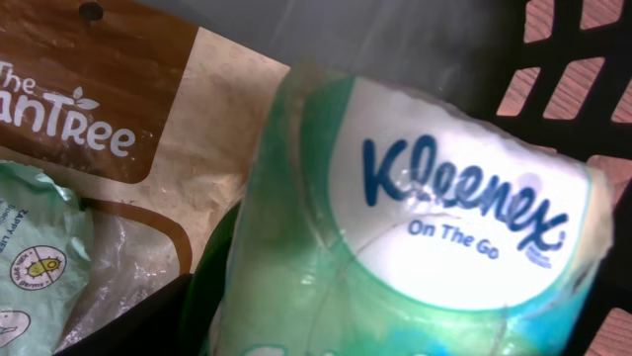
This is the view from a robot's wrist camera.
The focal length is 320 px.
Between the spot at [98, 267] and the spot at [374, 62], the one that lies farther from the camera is the spot at [374, 62].
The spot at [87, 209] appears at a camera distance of 12 centimetres.
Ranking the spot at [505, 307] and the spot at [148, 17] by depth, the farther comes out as the spot at [148, 17].
